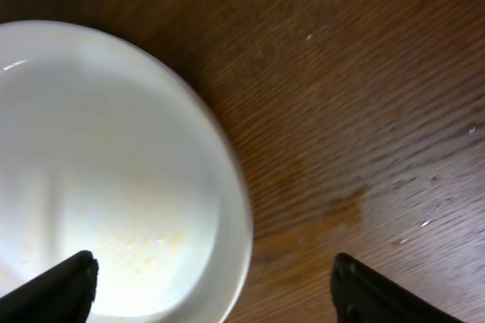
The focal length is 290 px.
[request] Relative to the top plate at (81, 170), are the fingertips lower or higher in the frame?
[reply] Lower.
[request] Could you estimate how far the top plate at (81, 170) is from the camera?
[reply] ~0.171 m.
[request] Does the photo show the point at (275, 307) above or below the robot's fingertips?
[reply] Below.
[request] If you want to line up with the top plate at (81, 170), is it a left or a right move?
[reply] Left.
